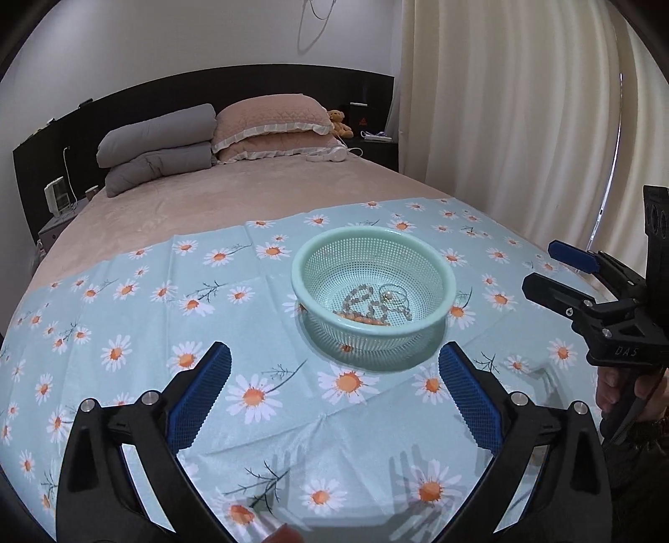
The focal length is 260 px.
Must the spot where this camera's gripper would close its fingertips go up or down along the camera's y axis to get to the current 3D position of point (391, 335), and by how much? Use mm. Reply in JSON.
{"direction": "down", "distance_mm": 26}

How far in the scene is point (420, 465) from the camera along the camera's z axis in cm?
18.6

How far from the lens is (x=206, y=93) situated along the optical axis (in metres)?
1.147

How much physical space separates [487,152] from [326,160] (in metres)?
0.830

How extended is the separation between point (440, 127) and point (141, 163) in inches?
64.13

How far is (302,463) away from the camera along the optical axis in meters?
0.189

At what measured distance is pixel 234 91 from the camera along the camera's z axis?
1.222m

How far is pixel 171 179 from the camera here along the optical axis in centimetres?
97.2

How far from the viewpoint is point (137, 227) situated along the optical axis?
0.569 metres

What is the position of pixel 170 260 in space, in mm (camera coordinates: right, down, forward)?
(-314, -22, 427)

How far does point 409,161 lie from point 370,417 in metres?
1.658

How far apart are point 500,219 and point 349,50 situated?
157.7 cm

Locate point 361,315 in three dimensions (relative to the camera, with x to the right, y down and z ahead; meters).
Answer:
(0.038, 0.060, 0.344)

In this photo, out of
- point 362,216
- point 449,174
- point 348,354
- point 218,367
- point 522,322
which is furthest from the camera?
point 449,174

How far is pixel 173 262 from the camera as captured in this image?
0.421m

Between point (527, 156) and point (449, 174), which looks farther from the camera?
point (449, 174)

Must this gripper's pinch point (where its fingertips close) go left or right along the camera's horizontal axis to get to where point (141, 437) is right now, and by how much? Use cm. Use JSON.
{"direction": "left", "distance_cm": 5.2}

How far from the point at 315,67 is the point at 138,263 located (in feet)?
5.520

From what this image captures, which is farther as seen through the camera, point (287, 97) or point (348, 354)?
point (287, 97)

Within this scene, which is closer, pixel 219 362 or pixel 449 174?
pixel 219 362

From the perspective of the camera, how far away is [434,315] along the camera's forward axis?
25.4 centimetres

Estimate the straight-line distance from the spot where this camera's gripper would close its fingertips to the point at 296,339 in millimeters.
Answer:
195

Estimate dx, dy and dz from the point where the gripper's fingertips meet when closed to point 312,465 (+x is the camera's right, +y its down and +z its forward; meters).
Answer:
(-0.019, 0.145, 0.058)

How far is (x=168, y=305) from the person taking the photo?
0.331 meters

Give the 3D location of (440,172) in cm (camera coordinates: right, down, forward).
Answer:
(65.7, -61.0, 140.4)

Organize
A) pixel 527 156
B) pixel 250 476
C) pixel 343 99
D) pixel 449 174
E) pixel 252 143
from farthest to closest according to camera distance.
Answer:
pixel 343 99
pixel 449 174
pixel 252 143
pixel 527 156
pixel 250 476

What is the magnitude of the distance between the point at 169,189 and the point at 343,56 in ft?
5.058
